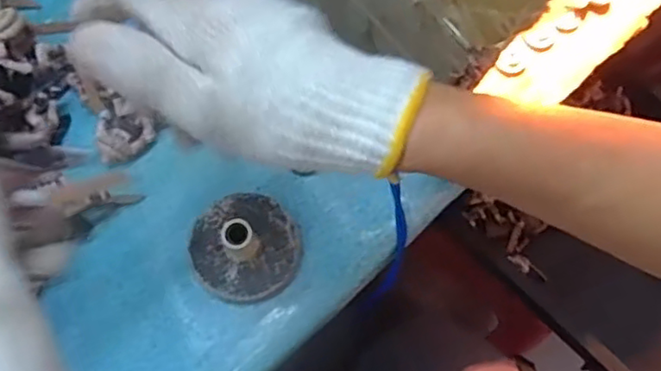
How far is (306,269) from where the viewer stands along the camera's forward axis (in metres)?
0.468

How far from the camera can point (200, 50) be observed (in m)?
0.272

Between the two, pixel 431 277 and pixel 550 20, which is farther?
pixel 431 277

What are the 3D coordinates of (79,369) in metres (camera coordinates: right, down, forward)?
(-0.174, 0.128, 0.439)

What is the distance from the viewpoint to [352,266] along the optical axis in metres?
0.471

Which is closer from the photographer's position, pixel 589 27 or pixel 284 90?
pixel 284 90

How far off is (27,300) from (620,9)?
0.493 metres

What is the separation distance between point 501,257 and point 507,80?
261 mm

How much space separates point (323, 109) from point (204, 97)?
51 mm

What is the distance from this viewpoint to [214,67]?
10.56 inches

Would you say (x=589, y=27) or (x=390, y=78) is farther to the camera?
(x=589, y=27)

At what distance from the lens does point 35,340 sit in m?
0.291

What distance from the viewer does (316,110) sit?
0.275 m

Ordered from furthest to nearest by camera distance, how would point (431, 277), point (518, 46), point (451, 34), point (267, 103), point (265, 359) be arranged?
1. point (431, 277)
2. point (518, 46)
3. point (265, 359)
4. point (451, 34)
5. point (267, 103)

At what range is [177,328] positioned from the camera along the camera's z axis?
452mm

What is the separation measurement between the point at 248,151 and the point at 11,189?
0.129m

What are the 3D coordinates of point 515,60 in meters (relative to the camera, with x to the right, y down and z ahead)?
(0.149, -0.100, 0.510)

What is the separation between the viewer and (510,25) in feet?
1.009

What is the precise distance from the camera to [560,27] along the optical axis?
0.523 meters

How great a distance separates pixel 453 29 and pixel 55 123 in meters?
0.310

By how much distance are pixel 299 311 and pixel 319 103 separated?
226 millimetres

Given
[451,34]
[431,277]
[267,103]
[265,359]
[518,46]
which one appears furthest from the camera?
[431,277]

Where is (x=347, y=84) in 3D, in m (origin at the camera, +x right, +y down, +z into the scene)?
(0.007, -0.044, 0.279)
